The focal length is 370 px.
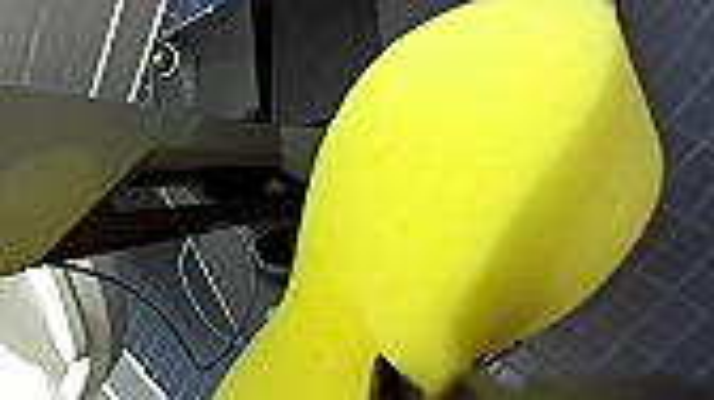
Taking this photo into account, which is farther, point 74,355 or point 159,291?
point 159,291

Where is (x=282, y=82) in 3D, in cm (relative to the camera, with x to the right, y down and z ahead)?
(-9.7, -18.2, 56.2)

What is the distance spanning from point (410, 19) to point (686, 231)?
0.479 meters

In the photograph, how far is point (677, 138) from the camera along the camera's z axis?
50.4 cm

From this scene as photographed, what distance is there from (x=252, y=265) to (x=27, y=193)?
1.283 ft

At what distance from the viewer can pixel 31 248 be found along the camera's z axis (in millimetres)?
148

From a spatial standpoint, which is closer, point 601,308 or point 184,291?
point 601,308

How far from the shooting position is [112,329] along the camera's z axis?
1.961 ft

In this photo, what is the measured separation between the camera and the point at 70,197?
16.0cm

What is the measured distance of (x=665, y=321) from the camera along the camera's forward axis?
535mm

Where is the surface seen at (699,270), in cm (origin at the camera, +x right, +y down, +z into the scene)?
(49.0, 9.3, 51.1)

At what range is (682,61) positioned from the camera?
0.489m

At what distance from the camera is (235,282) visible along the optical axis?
54.6 centimetres

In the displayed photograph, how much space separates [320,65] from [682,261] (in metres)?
0.580

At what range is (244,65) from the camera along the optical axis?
55.3cm

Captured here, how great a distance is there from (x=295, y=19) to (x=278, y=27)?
0.105ft

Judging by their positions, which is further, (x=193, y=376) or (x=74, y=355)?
(x=193, y=376)
